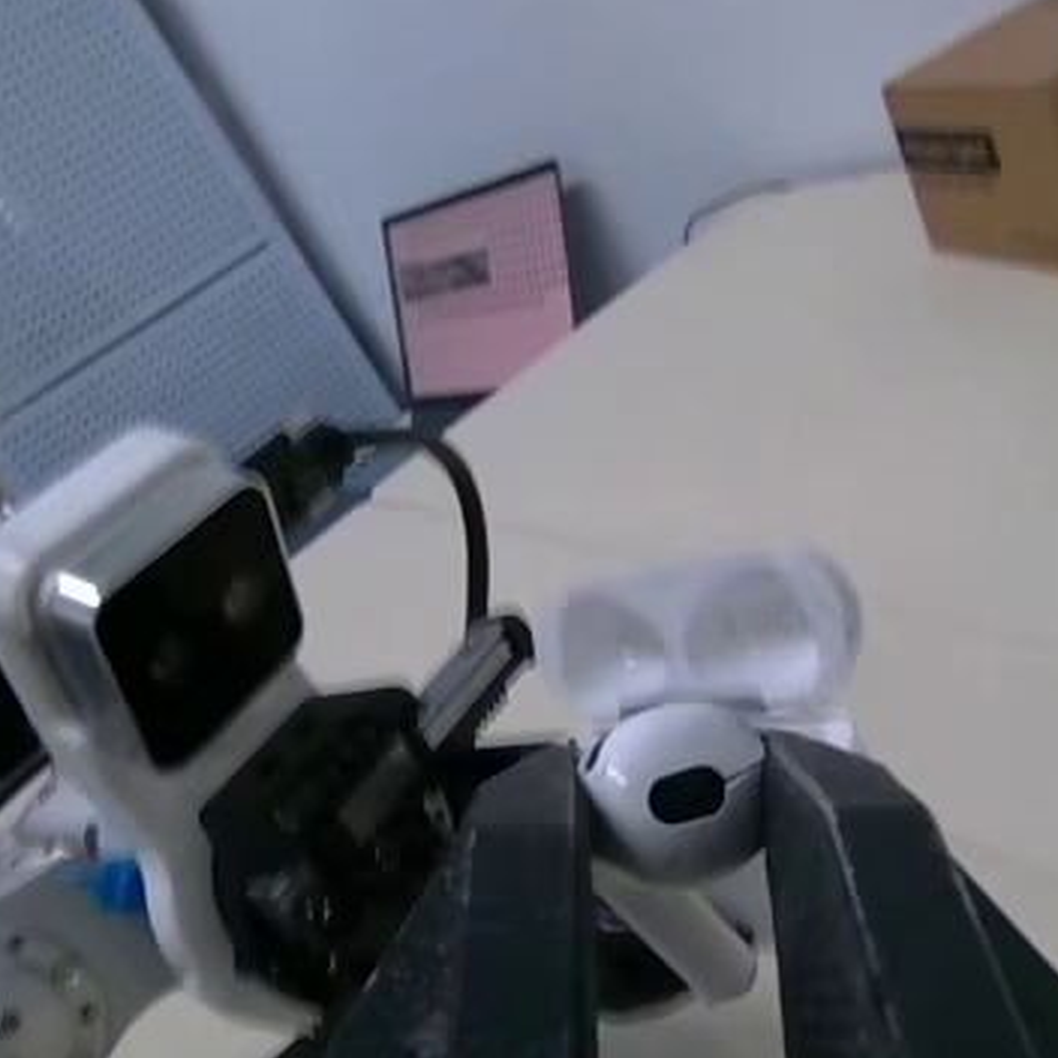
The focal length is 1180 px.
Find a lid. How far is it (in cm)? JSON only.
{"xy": [758, 632], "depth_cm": 11.6}
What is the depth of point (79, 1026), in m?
0.26
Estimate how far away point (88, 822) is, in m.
0.26
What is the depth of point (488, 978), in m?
0.07
